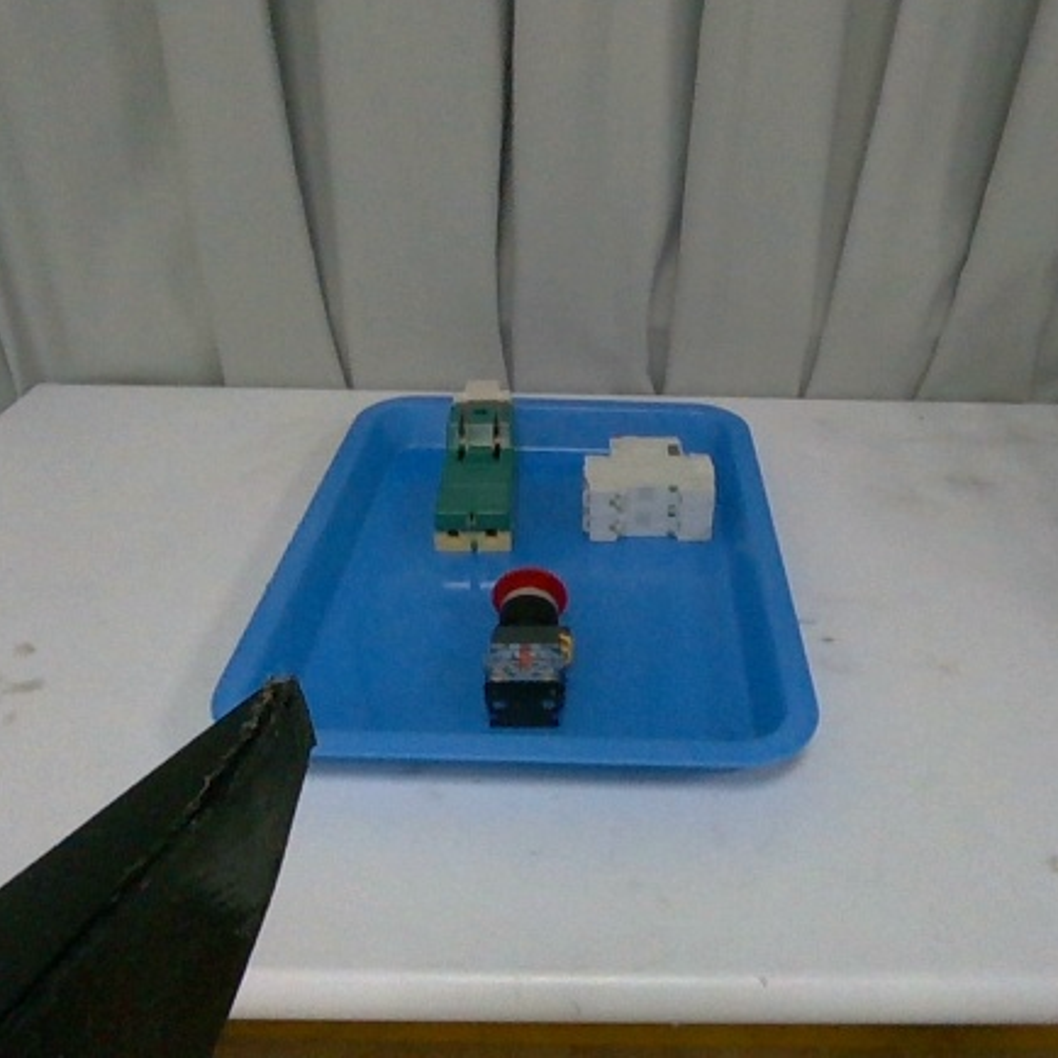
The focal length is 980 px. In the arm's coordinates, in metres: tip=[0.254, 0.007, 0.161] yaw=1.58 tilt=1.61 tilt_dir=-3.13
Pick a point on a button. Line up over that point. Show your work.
Button: at (525, 647)
Where the gripper would land: below the picture
Error right in the picture ≈ -0.036 m
Error up in the picture ≈ 0.286 m
Picture right, in the arm's axes = (cos(yaw), sin(yaw)) = (cos(1.58), sin(1.58)) = (-0.009, 1.000)
Picture up, in the arm's axes = (-sin(yaw), cos(yaw)) = (-1.000, -0.009)
Move = error right * picture right + error up * picture up = -0.036 * (-0.009, 1.000) + 0.286 * (-1.000, -0.009) = (-0.286, -0.039) m
Target = tip + move = (0.254, 0.007) + (-0.286, -0.039) = (-0.032, -0.032) m
Length of the move = sqrt((-0.286)^2 + (-0.039)^2) = 0.289 m
Lined up before moving (within 0.02 m)? 0.289 >= 0.02, so no
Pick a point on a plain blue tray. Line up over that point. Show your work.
Plain blue tray: at (698, 647)
Where the gripper would land: below the picture
Error right in the picture ≈ 0.050 m
Error up in the picture ≈ 0.330 m
Picture right, in the arm's axes = (cos(yaw), sin(yaw)) = (cos(1.58), sin(1.58)) = (-0.009, 1.000)
Picture up, in the arm's axes = (-sin(yaw), cos(yaw)) = (-1.000, -0.009)
Move = error right * picture right + error up * picture up = 0.050 * (-0.009, 1.000) + 0.330 * (-1.000, -0.009) = (-0.330, 0.047) m
Target = tip + move = (0.254, 0.007) + (-0.330, 0.047) = (-0.076, 0.054) m
Length of the move = sqrt((-0.330)^2 + 0.047^2) = 0.333 m
Lined up before moving (within 0.02 m)? 0.333 >= 0.02, so no
